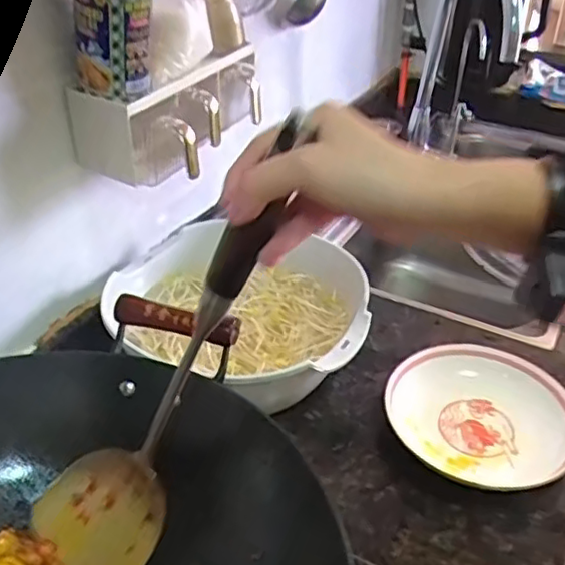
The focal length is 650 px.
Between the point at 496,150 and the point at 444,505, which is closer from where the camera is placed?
the point at 444,505

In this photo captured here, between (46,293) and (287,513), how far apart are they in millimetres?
413

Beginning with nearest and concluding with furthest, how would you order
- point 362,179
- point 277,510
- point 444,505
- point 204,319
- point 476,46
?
point 362,179 < point 204,319 < point 277,510 < point 444,505 < point 476,46

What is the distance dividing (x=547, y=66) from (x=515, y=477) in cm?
129.1

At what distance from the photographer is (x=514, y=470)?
2.168 feet

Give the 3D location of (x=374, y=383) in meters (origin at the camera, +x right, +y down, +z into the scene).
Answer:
(0.110, 0.120, 0.771)

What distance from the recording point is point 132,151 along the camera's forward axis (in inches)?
27.22

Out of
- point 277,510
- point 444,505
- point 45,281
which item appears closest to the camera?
point 277,510

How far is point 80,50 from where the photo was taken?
0.652 metres

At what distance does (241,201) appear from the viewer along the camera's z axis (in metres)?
0.352

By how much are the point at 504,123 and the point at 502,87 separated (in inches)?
4.58

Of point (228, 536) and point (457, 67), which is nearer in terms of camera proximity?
point (228, 536)

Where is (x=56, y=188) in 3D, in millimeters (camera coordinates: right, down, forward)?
(-245, -101, 709)

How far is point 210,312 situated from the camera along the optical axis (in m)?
0.407

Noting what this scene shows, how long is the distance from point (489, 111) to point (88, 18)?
1167 mm

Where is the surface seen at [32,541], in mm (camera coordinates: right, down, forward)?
(-193, 200, 502)

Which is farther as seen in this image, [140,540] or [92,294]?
[92,294]

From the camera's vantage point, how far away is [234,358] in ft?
2.392

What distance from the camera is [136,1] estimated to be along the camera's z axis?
0.629 metres

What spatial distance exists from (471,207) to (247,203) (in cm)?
11.7

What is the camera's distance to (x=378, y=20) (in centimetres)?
148.1

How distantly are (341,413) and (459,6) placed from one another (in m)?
0.950

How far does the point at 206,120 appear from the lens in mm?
759
